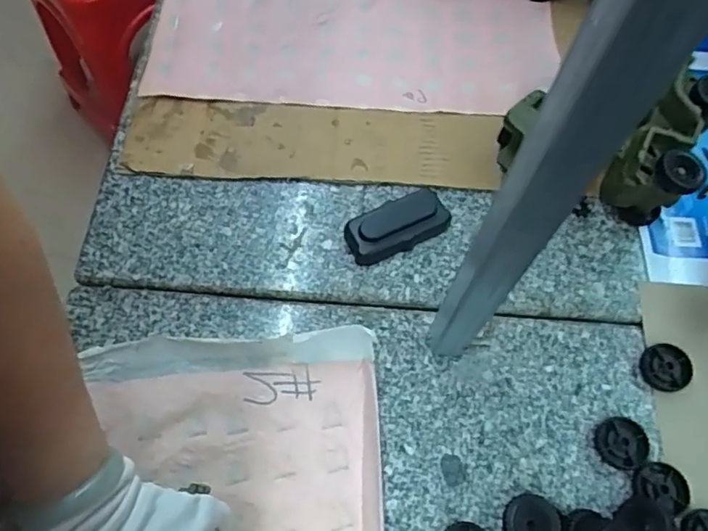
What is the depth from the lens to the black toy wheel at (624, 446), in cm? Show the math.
Opposite edges: (593, 443), (649, 443)
Actual span across the line of sight ≈ 4.9 cm
Span in pixels = 649 - 593 = 56 px
Focal length ≈ 550 px
Depth = focal length × actual span / span in pixels = 550 × 4.9 / 56 = 48.1 cm
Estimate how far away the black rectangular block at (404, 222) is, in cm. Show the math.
Opposite edges: (350, 252), (444, 205)
Actual span across the line of sight ≈ 10.7 cm
Span in pixels = √((444 - 350)² + (252 - 205)²) = 105 px
Depth = focal length × actual span / span in pixels = 550 × 10.7 / 105 = 56.0 cm
